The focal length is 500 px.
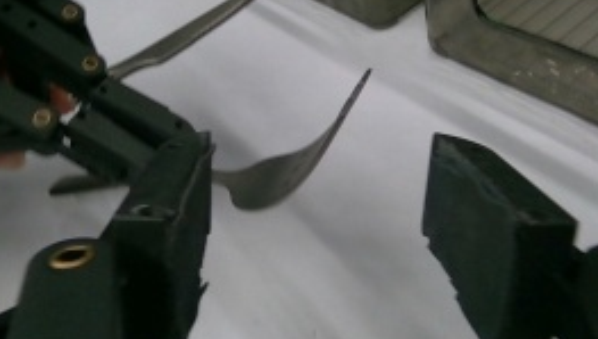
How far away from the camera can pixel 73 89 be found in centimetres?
16.9

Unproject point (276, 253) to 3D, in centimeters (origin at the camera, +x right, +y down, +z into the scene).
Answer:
(-0.9, 3.3, 19.9)

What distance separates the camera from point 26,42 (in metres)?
0.159

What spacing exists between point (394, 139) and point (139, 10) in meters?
0.252

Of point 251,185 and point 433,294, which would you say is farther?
point 251,185

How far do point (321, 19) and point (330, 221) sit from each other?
0.144 meters

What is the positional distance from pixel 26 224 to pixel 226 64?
0.462ft

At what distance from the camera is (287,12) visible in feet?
1.015

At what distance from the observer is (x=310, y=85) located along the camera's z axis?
0.846 ft

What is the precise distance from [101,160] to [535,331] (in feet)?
0.438

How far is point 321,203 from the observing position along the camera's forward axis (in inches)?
8.21

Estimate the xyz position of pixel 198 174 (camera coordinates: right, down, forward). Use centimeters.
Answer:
(-1.8, 0.1, 8.7)

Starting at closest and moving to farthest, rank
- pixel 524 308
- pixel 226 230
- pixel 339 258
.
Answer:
pixel 524 308
pixel 339 258
pixel 226 230

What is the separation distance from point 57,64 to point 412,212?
13.9cm

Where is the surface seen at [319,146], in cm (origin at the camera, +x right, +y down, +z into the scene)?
(0.9, -1.1, 22.9)

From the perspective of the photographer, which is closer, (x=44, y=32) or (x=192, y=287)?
(x=192, y=287)

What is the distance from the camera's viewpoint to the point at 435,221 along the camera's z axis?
10.0 cm

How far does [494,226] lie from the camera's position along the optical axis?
0.076 metres

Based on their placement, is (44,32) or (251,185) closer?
(44,32)

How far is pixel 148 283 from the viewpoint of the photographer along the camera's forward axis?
7.1 centimetres

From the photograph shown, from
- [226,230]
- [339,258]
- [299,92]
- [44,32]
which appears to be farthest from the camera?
[299,92]

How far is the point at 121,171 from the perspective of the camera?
16.3 cm

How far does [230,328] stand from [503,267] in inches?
5.13
